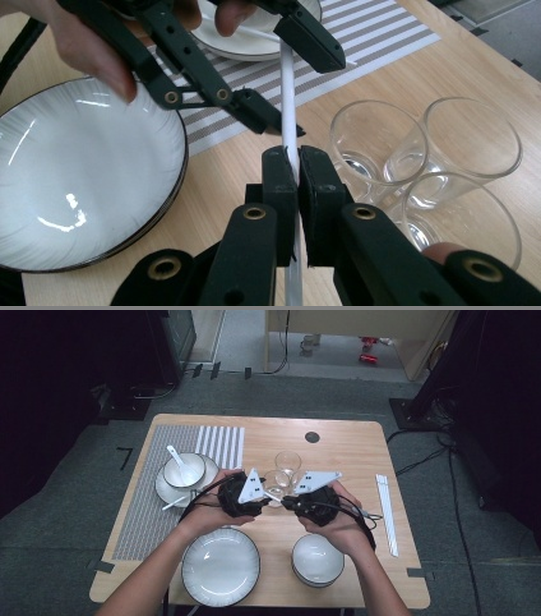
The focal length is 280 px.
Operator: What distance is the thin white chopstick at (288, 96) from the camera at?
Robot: 13.0 centimeters
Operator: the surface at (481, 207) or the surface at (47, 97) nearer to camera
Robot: the surface at (481, 207)
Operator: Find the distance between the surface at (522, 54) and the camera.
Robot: 140.0 centimeters
